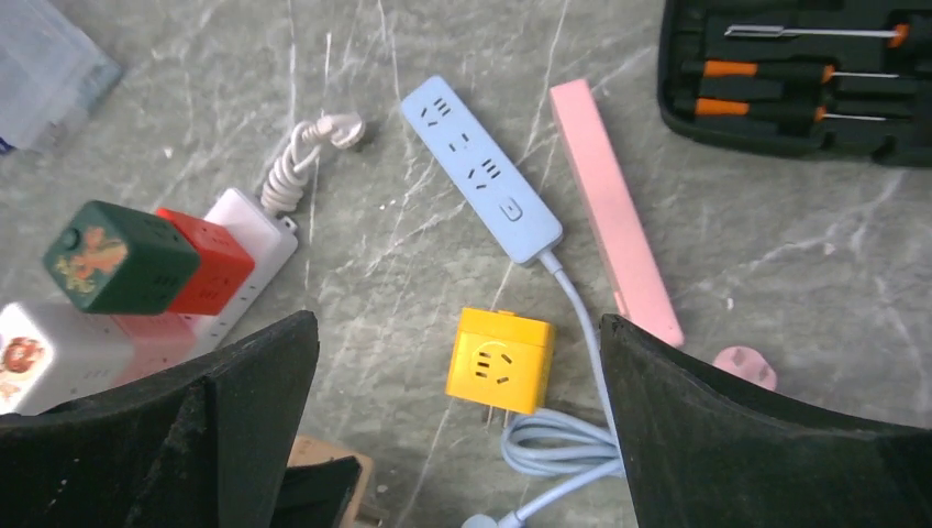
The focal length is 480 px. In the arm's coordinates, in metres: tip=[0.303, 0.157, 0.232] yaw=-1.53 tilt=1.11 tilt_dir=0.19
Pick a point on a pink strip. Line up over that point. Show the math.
Pink strip: pixel (642, 297)
Going straight down, the gripper lands at: (540, 344)
Error right in the image: about 0.063 m
Error up in the image: about 0.029 m
Image right, in the arm's axes = (cos(yaw), sin(yaw)) = (cos(-1.53), sin(-1.53)) = (0.041, -0.999)
Image up, in the arm's axes = (-sin(yaw), cos(yaw)) = (0.999, 0.041)
Move = error right * image right + error up * image up = 0.063 * (0.041, -0.999) + 0.029 * (0.999, 0.041) = (0.032, -0.062) m
New position = tip + move = (0.303, 0.157) + (0.032, -0.062) = (0.335, 0.095) m
Length of the move = sqrt(0.032^2 + (-0.062)^2) = 0.070 m
Already lined up (within 0.02 m)? 0.070 >= 0.02, so no
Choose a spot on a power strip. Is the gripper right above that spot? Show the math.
Power strip: pixel (516, 215)
Going straight down, the gripper lands at: (540, 344)
Error right in the image: about -0.020 m
Error up in the image: about 0.096 m
Image right, in the arm's axes = (cos(yaw), sin(yaw)) = (cos(-1.53), sin(-1.53)) = (0.041, -0.999)
Image up, in the arm's axes = (-sin(yaw), cos(yaw)) = (0.999, 0.041)
Move = error right * image right + error up * image up = -0.020 * (0.041, -0.999) + 0.096 * (0.999, 0.041) = (0.095, 0.024) m
New position = tip + move = (0.303, 0.157) + (0.095, 0.024) = (0.398, 0.181) m
Length of the move = sqrt(0.095^2 + 0.024^2) = 0.098 m
Lined up (within 0.02 m)? 0.098 >= 0.02, so no
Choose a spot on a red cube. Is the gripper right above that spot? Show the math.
Red cube: pixel (228, 264)
Going straight down, the gripper lands at: (540, 344)
Error right in the image: about -0.242 m
Error up in the image: about 0.065 m
Image right, in the arm's axes = (cos(yaw), sin(yaw)) = (cos(-1.53), sin(-1.53)) = (0.041, -0.999)
Image up, in the arm's axes = (-sin(yaw), cos(yaw)) = (0.999, 0.041)
Move = error right * image right + error up * image up = -0.242 * (0.041, -0.999) + 0.065 * (0.999, 0.041) = (0.055, 0.244) m
New position = tip + move = (0.303, 0.157) + (0.055, 0.244) = (0.358, 0.401) m
Length of the move = sqrt(0.055^2 + 0.244^2) = 0.250 m
Lined up (within 0.02 m)? 0.250 >= 0.02, so no
